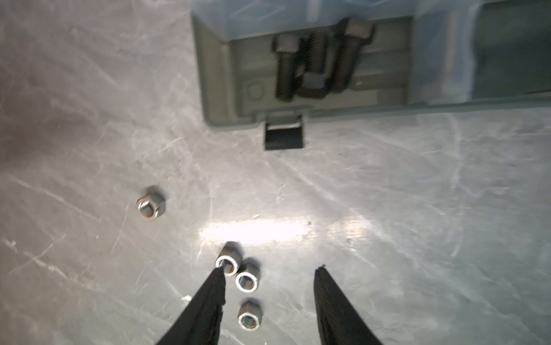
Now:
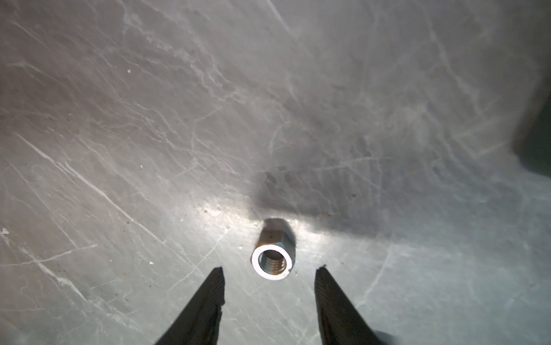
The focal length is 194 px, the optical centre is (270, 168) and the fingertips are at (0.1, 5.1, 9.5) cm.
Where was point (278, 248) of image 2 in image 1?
[146, 199]
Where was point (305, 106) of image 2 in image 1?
[140, 121]
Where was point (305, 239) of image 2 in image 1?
[168, 194]
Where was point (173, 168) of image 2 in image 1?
[92, 173]
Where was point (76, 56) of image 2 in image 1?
[32, 126]
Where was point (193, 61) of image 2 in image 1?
[86, 114]
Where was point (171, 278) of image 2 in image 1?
[110, 243]
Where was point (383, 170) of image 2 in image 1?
[187, 142]
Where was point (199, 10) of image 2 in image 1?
[82, 90]
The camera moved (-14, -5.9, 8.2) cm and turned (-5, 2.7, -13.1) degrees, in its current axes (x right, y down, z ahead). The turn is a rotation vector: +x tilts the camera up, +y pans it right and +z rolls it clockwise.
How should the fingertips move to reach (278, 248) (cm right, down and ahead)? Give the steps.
Same point in image 1: (146, 199)
Lens distortion: small
Without the rotation = (146, 199) rotated by (5, -2.7, 13.1) degrees = (131, 152)
Parallax in x = 131 - 278 = -147 px
Pixels from centre = 131 - 270 = -139 px
Depth = (focal length * move right - pixels from centre * move ahead) / parallax = (194 * (-14) - (-139) * 8.2) / (-147) = (-2716 - (-1139.8)) / (-147) = -1576.2 / (-147) = 10.7 cm
Right of the camera: about 0.4 cm
Down from the camera: about 4.1 cm
Offset = (right, down, depth) - fingertips = (0.4, 4.1, 10.7) - (0.1, 5.1, 9.5) = (0.3, -1.0, 1.2) cm
Between the fingers? maybe
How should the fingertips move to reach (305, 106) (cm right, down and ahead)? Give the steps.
Same point in image 1: (140, 121)
Lens distortion: small
Without the rotation = (140, 121) rotated by (5, -2.7, 13.1) degrees = (139, 69)
Parallax in x = 139 - 305 = -166 px
Pixels from centre = 139 - 270 = -131 px
Depth = (focal length * move right - pixels from centre * move ahead) / parallax = (194 * (-14) - (-131) * 8.2) / (-166) = (-2716 - (-1074.2)) / (-166) = -1641.8 / (-166) = 9.9 cm
Right of the camera: about 1.8 cm
Down from the camera: about -3.0 cm
Offset = (right, down, depth) - fingertips = (1.8, -3.0, 9.9) - (0.1, 5.1, 9.5) = (1.7, -8.1, 0.4) cm
Between the fingers? no
